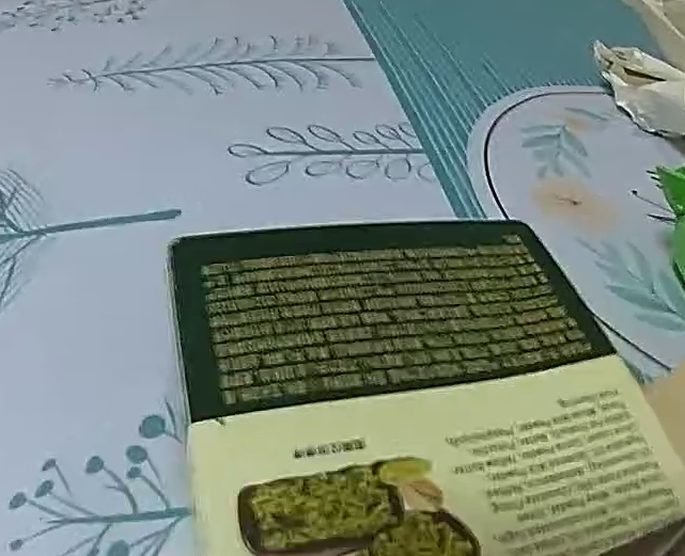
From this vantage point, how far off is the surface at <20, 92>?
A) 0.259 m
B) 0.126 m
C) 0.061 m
A) 0.259 m

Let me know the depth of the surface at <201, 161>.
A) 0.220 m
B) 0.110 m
A) 0.220 m

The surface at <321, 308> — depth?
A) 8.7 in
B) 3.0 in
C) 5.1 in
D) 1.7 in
C) 5.1 in

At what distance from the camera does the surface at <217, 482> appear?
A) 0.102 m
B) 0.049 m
A) 0.102 m

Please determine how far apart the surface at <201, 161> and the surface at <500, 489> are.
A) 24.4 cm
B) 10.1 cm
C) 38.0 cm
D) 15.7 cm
D) 15.7 cm

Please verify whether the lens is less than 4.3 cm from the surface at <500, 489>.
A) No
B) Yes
A) No

